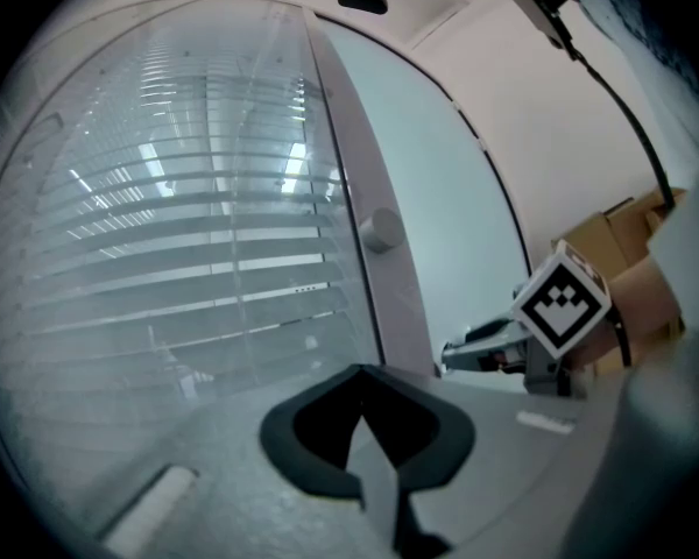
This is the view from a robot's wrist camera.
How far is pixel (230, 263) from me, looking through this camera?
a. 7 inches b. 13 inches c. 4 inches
c
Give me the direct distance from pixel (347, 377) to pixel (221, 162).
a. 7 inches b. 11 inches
a
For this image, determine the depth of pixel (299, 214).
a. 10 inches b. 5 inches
b
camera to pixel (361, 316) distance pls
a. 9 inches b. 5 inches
b
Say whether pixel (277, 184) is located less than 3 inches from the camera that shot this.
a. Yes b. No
b
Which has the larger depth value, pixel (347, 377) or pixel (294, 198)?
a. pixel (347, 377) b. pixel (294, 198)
b
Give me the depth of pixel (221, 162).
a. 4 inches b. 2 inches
a
